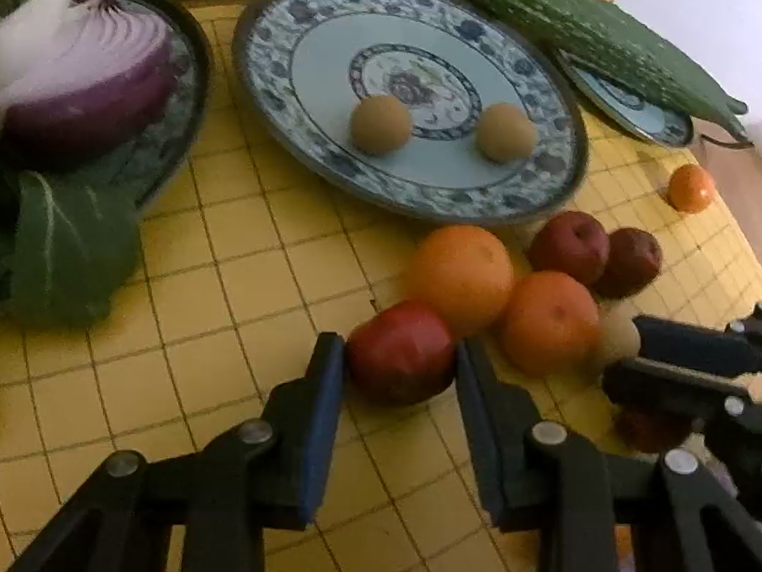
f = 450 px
<question>Viewing this photo the right way up, on which side of the dark red apple does the halved purple onion appear: left or right?</question>
<answer>left</answer>
<question>Keeping the halved purple onion visible while masking the dark red apple, from which side of the image should a card slide in: left or right?</question>
<answer>right</answer>
<question>Scanning the photo from top to bottom, do you reach the dark red apple after the halved purple onion?</question>
<answer>yes</answer>
<question>Does a band rising from the image's bottom edge touch the dark red apple before it touches the halved purple onion?</question>
<answer>yes</answer>
